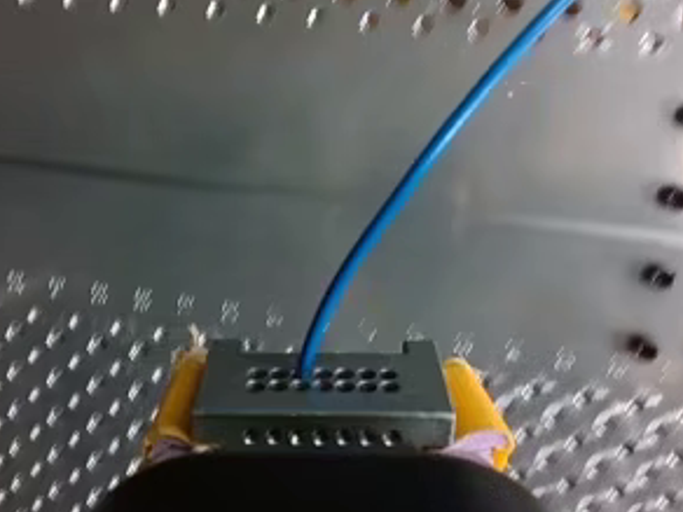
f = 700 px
camera-to-spot at pixel (199, 286) distance: 302 mm
the spot at pixel (656, 223) distance from viewpoint: 269 mm
viewer distance to the spot at pixel (256, 47): 276 mm
